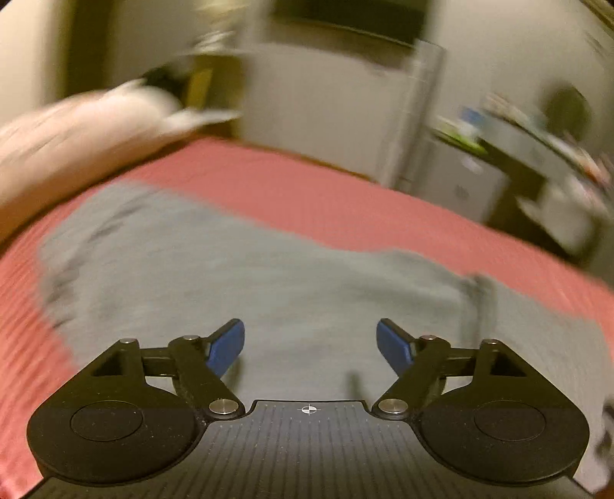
[request] does the surface at 274,360 sit closer to the lens than the surface at 460,415 does
Format: JSON
[reply] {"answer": false}
[request] In terms of distance from the camera, by what margin does the surface at 349,185 exceed the surface at 145,246? Measure in inches. Format: JSON
[reply] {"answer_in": 9.2}
[request] From the camera, how far is the surface at 428,318? Measure in inches. Format: JSON
[reply] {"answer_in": 9.5}
[request] Which one is farther, camera-wise: the surface at 418,177 or the surface at 471,254? Format: JSON
[reply] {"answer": "surface at 418,177"}
